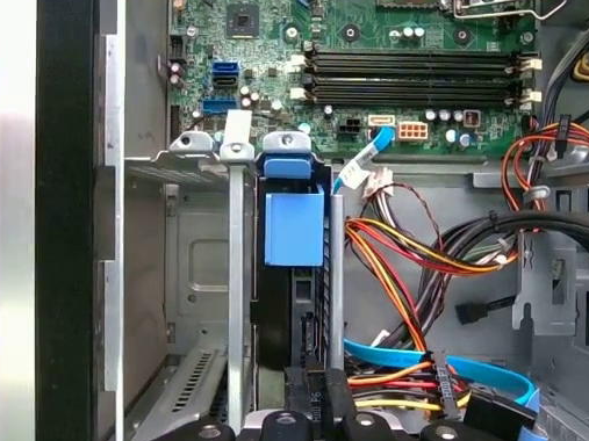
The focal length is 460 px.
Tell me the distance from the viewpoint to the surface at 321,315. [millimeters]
About 174 mm.
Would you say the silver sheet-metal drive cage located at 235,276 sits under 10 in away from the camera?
Yes.
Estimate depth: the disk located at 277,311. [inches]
About 6.7 in.
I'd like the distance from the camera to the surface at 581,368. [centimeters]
About 26.3 cm.
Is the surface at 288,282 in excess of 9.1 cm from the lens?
Yes.
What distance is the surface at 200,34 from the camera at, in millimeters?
About 300 mm.
